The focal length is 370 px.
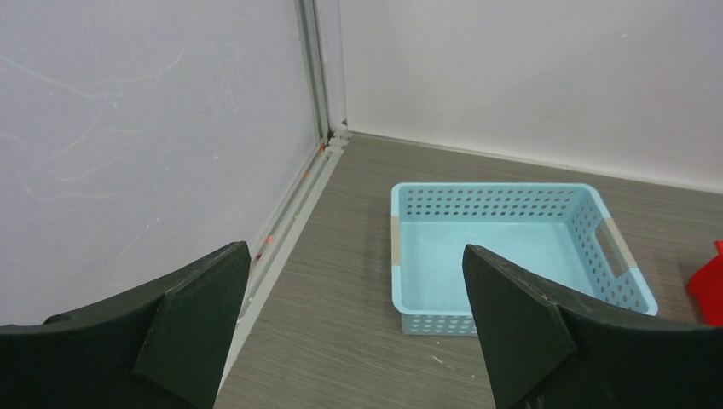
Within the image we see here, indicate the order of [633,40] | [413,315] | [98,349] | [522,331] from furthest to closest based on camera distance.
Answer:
[633,40]
[413,315]
[522,331]
[98,349]

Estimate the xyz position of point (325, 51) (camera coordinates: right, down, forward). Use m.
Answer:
(-0.067, -0.286, 0.682)

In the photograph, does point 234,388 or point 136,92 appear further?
point 234,388

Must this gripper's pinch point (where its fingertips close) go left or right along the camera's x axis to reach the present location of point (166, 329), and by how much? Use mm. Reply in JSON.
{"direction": "left", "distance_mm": 43}

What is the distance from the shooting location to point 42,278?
0.307m

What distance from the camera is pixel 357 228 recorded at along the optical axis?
1.985 feet

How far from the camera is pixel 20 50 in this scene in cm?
26.1

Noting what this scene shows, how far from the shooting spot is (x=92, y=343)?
63 mm

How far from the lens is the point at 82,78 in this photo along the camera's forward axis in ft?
1.000

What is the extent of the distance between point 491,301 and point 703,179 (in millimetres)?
763

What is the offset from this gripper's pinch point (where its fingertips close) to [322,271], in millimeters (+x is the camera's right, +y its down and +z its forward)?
(-55, 81, 404)

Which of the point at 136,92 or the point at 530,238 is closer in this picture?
the point at 136,92

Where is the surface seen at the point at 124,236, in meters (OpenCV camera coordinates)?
(-0.245, 0.032, 0.377)

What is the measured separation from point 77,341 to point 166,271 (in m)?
0.435

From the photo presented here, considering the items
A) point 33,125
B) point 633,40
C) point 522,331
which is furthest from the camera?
point 633,40

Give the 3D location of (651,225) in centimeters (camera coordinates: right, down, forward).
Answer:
(46.6, 3.2, 58.4)

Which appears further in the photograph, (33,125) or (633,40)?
(633,40)

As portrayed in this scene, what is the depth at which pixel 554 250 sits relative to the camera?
55.5 cm

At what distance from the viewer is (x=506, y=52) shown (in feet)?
1.929

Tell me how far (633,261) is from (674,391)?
1.598ft

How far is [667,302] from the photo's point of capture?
49.6 centimetres

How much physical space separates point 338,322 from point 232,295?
0.390m

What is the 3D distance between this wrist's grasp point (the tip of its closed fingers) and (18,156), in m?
0.287

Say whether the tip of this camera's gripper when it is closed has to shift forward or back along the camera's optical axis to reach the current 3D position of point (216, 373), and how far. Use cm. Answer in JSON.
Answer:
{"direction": "back", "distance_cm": 3.4}

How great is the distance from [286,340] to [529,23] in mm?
577

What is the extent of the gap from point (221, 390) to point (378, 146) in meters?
0.501

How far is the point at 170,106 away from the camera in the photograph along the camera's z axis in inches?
15.76
